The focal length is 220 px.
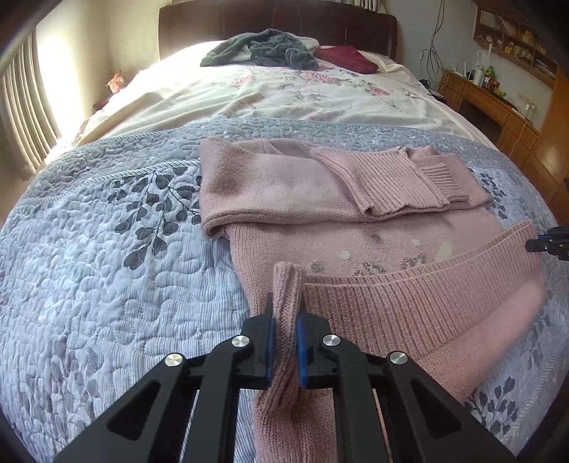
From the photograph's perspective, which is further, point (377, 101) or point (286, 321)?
point (377, 101)

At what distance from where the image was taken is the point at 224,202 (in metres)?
0.222

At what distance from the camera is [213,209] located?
0.688 feet

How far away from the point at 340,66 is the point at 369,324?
4.116 ft

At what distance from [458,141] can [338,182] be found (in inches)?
21.10

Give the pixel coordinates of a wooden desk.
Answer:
[498,106]

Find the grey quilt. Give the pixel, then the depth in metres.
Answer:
(106, 249), 0.188 metres

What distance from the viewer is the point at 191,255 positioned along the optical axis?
202 millimetres

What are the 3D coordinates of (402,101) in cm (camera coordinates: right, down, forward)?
(45.5, -54.3, 61.8)

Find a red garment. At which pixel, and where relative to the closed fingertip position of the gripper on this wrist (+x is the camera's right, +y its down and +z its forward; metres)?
[345, 59], offset (0.335, -1.041, 0.720)

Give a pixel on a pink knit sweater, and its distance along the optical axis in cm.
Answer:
[302,185], 27.2 cm

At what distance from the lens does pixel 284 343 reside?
0.346 feet

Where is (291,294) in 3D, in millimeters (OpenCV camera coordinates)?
(4, 29, 121)

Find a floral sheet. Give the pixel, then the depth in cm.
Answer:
[284, 93], 54.3 cm

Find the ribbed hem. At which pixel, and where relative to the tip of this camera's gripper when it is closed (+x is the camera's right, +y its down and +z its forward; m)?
[408, 303], offset (0.113, 0.020, 0.040)

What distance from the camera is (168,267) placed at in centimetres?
18.8

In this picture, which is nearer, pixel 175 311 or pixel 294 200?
pixel 175 311

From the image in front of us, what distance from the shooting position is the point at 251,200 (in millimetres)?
230

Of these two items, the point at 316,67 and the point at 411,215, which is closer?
the point at 411,215

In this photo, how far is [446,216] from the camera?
0.897 ft

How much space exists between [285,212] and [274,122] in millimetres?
270

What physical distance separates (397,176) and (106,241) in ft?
1.350

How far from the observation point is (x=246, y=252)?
19.3 centimetres
